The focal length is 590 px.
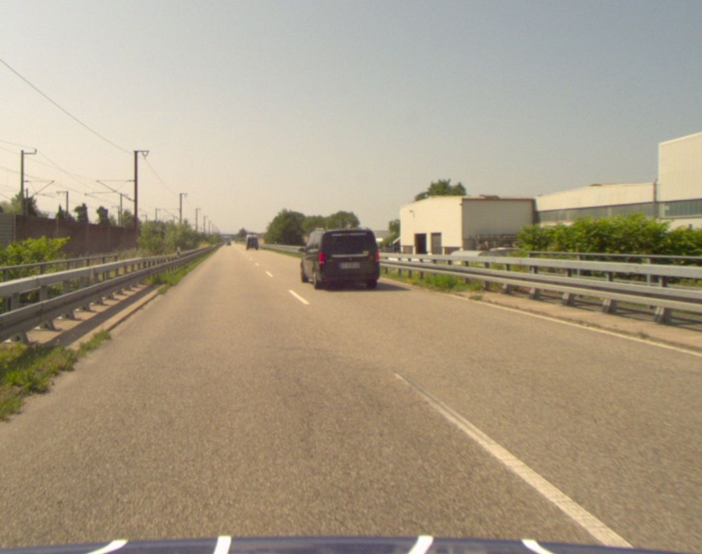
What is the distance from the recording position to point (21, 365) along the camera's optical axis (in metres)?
7.04

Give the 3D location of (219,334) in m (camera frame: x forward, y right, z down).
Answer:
(10.59, -2.49, 1.05)

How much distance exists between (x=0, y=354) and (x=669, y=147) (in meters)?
60.7

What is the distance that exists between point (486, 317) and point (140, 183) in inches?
2125

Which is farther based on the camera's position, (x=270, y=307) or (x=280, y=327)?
(x=270, y=307)

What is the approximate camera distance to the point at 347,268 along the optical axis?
52.2 ft

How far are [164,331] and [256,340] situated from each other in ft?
5.86

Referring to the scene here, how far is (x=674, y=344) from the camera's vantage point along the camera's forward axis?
34.0 ft

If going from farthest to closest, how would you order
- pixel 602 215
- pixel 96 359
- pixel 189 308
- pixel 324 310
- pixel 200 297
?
pixel 602 215 > pixel 200 297 > pixel 324 310 > pixel 189 308 > pixel 96 359

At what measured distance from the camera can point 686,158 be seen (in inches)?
2226

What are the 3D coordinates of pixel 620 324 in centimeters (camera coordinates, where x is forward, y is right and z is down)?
(1256, 475, 85)

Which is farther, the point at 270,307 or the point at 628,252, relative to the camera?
the point at 628,252

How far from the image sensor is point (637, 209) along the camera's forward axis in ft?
203

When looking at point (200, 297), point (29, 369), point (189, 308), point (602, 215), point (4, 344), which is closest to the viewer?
point (4, 344)

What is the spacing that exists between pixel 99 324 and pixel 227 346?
11.4 feet

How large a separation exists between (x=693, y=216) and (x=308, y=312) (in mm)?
50773

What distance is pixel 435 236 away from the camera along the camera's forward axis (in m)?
83.1

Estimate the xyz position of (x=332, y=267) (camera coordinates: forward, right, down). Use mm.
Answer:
(15898, -694, -248)

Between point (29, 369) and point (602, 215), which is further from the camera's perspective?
point (602, 215)

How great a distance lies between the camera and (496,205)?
76005 millimetres

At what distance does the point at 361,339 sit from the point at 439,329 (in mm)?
2044

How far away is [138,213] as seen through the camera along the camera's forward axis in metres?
60.2

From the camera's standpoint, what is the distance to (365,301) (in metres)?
17.8
